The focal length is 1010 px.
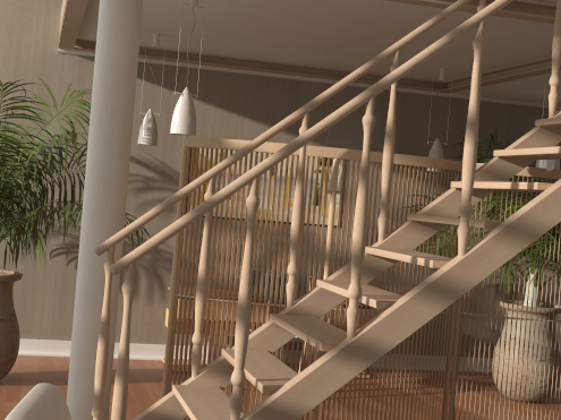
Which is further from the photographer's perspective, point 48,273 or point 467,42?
point 48,273

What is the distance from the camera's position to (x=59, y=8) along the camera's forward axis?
787cm

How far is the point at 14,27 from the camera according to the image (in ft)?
25.6

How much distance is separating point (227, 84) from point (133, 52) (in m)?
3.50

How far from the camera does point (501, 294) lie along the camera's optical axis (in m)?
8.85

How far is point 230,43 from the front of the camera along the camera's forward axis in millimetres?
7355

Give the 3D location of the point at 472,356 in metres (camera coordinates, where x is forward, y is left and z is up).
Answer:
(8.80, -1.68, -1.28)

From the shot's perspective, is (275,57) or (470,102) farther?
(275,57)

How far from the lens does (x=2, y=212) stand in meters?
6.60

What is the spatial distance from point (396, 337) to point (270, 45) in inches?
155

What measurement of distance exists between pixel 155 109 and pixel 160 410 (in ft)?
13.0

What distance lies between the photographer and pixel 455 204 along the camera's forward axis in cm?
483

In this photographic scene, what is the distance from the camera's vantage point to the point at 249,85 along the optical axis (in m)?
8.25

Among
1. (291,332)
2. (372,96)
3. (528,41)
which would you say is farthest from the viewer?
(528,41)

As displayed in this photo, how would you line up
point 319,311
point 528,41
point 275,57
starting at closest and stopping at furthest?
point 319,311 < point 528,41 < point 275,57

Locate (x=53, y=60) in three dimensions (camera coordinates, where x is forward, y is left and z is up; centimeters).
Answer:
(788, 177, 117)

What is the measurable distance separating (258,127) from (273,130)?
3.68m

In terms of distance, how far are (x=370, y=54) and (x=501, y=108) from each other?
1.96 m

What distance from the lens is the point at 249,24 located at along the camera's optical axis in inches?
254

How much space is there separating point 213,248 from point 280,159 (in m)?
1.30

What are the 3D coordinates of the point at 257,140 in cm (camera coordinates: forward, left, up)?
(460, 10, 32)

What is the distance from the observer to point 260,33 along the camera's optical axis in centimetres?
678

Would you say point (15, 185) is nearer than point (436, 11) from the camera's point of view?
No
